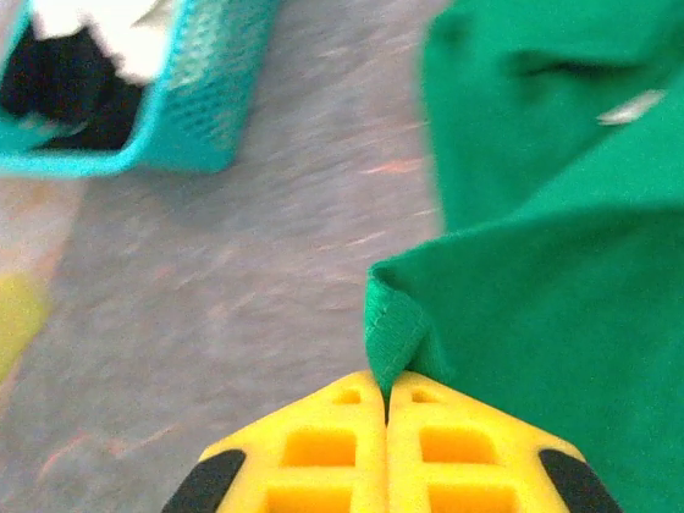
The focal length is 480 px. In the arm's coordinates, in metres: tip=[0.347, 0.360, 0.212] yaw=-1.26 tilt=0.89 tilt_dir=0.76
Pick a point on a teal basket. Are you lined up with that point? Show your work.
Teal basket: pixel (193, 115)
Spot straight below the gripper: (549, 382)
Offset right in the picture ≈ -0.232 m
Offset up in the picture ≈ 0.188 m
Picture right, in the arm's axes = (cos(yaw), sin(yaw)) = (cos(-1.26), sin(-1.26)) = (0.306, -0.952)
Picture up, in the arm's axes = (-sin(yaw), cos(yaw)) = (0.952, 0.306)
Move = offset right × picture right + offset up × picture up = -0.232 × (0.306, -0.952) + 0.188 × (0.952, 0.306) = (0.108, 0.278) m
Goal = tip + move = (0.347, 0.360) + (0.108, 0.278) = (0.455, 0.638) m
Distance to move = √(0.108² + 0.278²) = 0.298 m
Lined up (within 0.02 m)? 0.298 ≥ 0.02, so no
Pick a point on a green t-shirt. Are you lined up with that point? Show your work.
Green t-shirt: pixel (593, 296)
Spot straight below the gripper: (549, 382)
Offset right in the picture ≈ 0.024 m
Offset up in the picture ≈ 0.039 m
Picture right, in the arm's axes = (cos(yaw), sin(yaw)) = (cos(-1.26), sin(-1.26)) = (0.306, -0.952)
Picture up, in the arm's axes = (-sin(yaw), cos(yaw)) = (0.952, 0.306)
Move = offset right × picture right + offset up × picture up = 0.024 × (0.306, -0.952) + 0.039 × (0.952, 0.306) = (0.044, -0.011) m
Goal = tip + move = (0.347, 0.360) + (0.044, -0.011) = (0.391, 0.349) m
Distance to move = √(0.044² + (-0.011)²) = 0.045 m
Lined up (within 0.02 m)? 0.045 ≥ 0.02, so no
